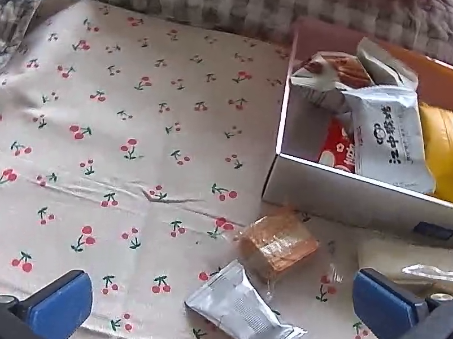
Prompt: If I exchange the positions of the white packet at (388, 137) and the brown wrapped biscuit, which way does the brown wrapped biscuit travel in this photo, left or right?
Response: Right

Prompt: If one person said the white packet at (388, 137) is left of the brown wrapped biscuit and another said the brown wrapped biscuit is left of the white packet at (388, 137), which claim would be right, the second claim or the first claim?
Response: The second claim

